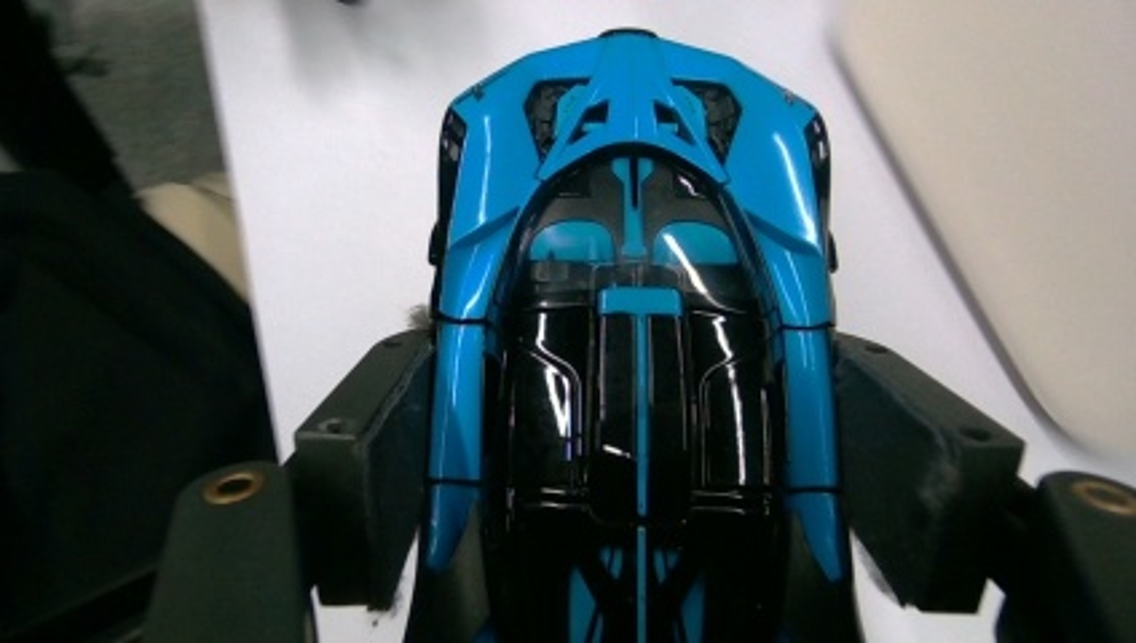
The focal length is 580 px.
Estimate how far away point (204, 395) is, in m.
0.278
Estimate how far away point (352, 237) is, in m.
0.250
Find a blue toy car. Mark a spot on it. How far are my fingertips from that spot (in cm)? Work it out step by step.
Where the fingertips would meet: at (613, 355), depth ≈ 11.2 cm
Blue toy car: at (633, 443), depth ≈ 7.4 cm
Forward = object depth − fingertip depth = 7.4 − 11.2 = -3.8 cm
Right of the fingertips ≈ 0.0 cm
Down from the fingertips ≈ 0.9 cm
Total distance = √(forward² + right² + down²) = √((-3.8)² + 0.0² + 0.9²) = 3.9 cm
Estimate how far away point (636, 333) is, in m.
0.077
